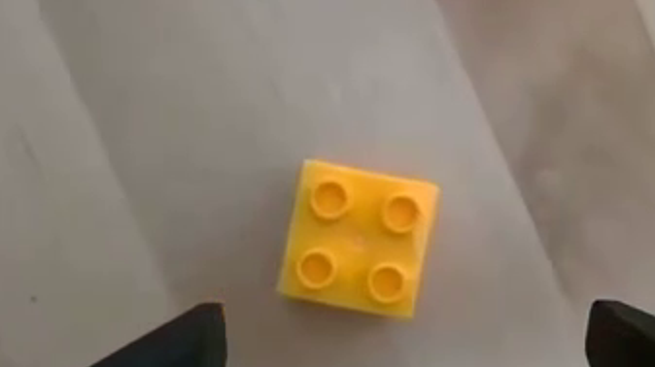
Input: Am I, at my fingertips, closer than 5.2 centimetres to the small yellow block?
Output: yep
